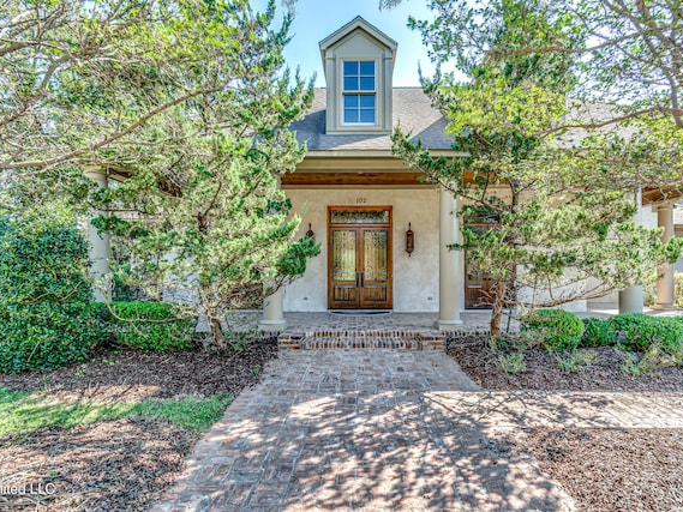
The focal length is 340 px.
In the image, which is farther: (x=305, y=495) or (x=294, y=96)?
(x=294, y=96)

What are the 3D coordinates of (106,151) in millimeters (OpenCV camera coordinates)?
(-3202, -1420, 4509)

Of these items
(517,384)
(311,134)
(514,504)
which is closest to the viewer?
(514,504)

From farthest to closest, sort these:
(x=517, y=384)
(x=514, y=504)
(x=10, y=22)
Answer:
(x=517, y=384) → (x=10, y=22) → (x=514, y=504)

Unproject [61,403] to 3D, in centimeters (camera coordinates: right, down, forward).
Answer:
(-350, 185, 414)

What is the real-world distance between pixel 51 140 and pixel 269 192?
2.80 metres

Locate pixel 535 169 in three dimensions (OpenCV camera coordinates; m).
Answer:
(2.85, -1.27, 5.01)

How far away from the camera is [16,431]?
343 cm

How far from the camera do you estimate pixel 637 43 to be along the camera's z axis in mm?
4157

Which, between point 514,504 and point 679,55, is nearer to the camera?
point 514,504

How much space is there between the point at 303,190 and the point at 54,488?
7.80m

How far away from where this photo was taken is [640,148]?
4.42m

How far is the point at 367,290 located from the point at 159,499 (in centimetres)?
724

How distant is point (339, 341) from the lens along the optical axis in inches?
259

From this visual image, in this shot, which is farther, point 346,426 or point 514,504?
point 346,426

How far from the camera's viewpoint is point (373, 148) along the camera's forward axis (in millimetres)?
6792

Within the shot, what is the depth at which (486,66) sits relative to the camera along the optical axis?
15.2ft

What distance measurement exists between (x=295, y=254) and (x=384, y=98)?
455 centimetres

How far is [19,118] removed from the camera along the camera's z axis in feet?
12.4

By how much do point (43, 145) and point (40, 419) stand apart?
10.8 feet

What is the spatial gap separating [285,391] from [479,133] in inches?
184

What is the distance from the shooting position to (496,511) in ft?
8.02

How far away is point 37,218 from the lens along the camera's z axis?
5049 mm
